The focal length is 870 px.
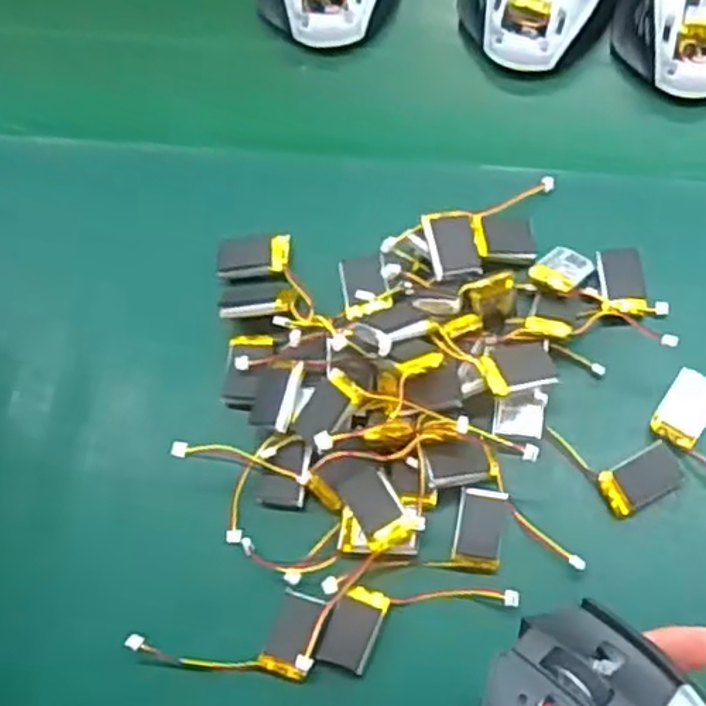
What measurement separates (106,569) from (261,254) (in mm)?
154

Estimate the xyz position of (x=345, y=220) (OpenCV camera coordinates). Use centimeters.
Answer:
(-0.1, -6.2, 43.4)

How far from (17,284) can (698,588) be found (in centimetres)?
34.3

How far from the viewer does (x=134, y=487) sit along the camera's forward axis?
385mm

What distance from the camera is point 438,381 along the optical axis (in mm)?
354

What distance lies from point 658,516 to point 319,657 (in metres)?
0.148

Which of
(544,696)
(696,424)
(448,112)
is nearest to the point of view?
(544,696)

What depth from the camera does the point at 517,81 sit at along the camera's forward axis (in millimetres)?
449

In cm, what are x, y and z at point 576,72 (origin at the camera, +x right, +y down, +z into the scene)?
(11.6, -14.2, 44.6)

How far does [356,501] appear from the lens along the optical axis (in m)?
0.352

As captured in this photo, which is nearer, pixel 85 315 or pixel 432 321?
pixel 432 321

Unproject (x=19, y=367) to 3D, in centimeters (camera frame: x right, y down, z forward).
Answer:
(-15.0, 0.9, 42.7)

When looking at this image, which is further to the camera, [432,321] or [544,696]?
[432,321]

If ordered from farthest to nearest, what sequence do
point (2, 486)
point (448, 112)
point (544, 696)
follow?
point (448, 112)
point (2, 486)
point (544, 696)

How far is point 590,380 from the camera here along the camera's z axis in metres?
0.369

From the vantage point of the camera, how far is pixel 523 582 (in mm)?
338

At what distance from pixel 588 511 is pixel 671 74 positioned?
0.224 m

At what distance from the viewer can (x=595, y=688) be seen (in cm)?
23.5

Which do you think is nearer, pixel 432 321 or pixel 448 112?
pixel 432 321

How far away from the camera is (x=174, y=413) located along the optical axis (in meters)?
0.399

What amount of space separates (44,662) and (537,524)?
209 millimetres

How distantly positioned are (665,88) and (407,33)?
0.138 m

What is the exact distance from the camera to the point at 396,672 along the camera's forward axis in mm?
336
